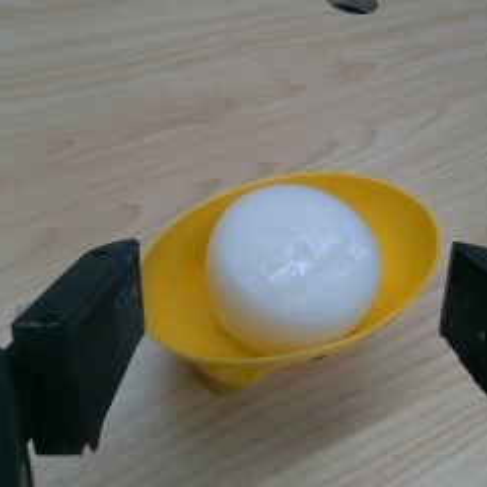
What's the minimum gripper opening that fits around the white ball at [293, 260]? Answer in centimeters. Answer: I'd say 6.3cm.
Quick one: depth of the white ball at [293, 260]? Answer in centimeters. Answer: Looks like 15.5cm.
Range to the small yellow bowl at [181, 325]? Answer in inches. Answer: Roughly 6.6in from the viewpoint.
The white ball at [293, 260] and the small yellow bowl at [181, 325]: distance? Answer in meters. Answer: They're about 0.049m apart.
